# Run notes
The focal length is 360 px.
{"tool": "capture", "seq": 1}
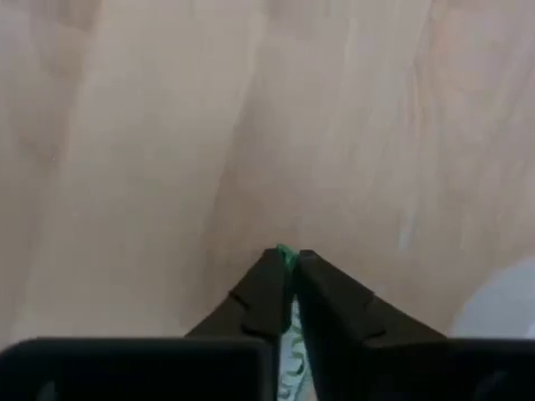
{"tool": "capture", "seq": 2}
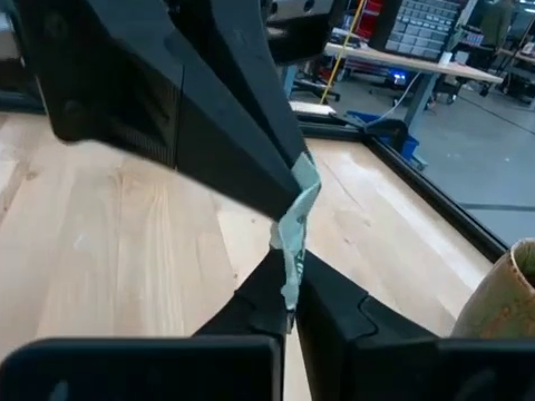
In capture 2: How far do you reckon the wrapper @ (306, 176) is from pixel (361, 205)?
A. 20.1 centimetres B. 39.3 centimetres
B

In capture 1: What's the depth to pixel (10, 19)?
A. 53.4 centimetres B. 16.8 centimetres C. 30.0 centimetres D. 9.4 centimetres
D

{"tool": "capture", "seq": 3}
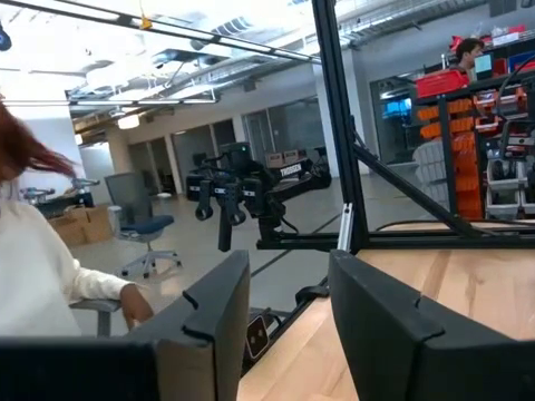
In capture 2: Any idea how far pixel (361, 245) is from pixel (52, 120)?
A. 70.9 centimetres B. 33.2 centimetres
B

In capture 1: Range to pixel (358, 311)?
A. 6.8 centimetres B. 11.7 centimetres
A

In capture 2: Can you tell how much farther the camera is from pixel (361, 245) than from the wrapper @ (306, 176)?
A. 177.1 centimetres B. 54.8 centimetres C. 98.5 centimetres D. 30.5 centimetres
D

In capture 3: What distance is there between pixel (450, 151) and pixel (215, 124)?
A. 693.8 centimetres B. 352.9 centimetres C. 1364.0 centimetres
B

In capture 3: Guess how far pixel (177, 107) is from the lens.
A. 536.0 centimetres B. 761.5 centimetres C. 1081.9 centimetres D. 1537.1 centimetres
A

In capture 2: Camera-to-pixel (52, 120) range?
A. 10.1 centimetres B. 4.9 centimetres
A

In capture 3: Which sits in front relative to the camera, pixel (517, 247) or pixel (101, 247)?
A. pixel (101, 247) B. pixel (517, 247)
B

